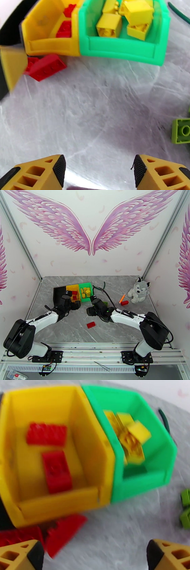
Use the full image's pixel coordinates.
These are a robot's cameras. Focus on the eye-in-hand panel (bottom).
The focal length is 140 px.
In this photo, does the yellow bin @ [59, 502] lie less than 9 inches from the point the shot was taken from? yes
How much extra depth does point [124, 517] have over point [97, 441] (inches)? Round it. About 2 inches.
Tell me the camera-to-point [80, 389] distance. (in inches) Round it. It's 7 inches away.
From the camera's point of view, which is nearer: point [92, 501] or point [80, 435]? The closer one is point [92, 501].
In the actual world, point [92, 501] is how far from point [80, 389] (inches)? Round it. That's roughly 6 inches.
